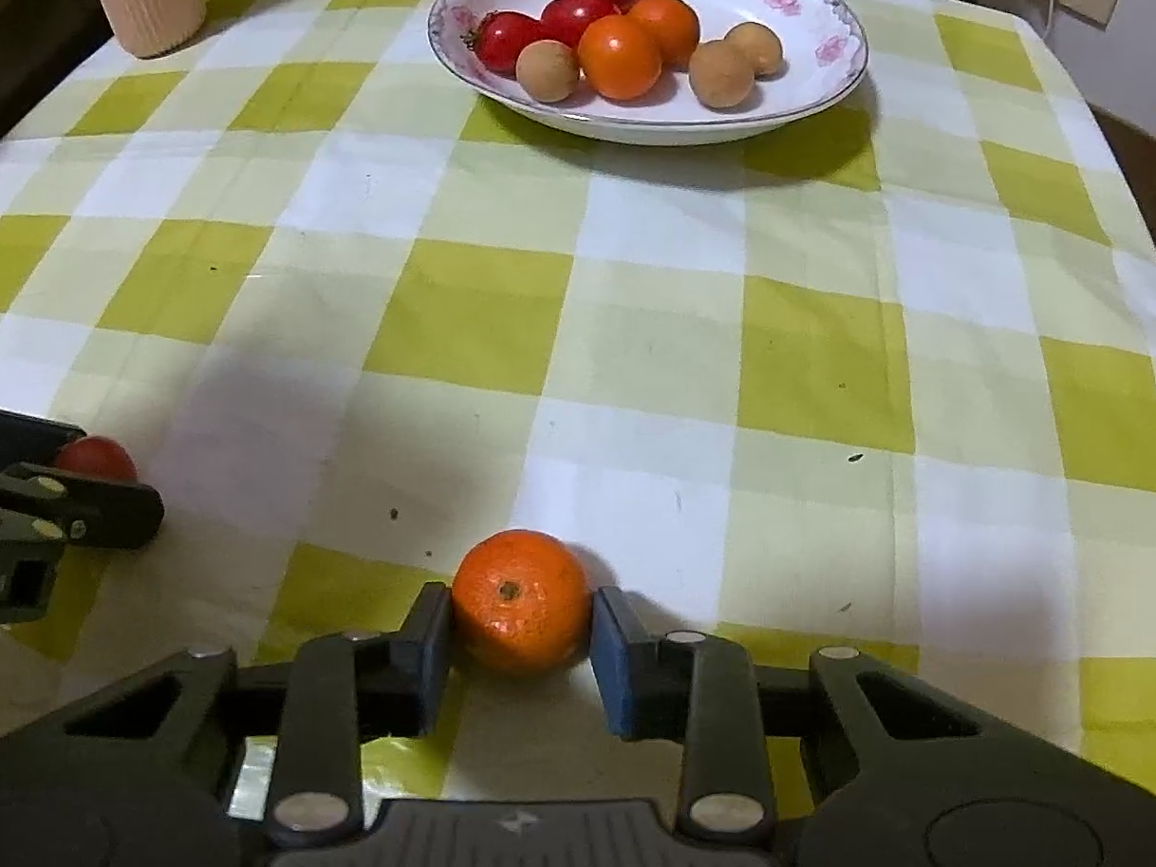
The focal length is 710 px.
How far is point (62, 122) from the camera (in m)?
0.304
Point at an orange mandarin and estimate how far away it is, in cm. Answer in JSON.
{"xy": [522, 600], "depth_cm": 13.6}
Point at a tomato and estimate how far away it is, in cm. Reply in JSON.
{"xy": [100, 458], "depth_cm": 17.4}
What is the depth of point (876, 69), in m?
0.274
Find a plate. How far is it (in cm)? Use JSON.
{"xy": [843, 64], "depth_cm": 23.3}
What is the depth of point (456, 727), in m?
0.159
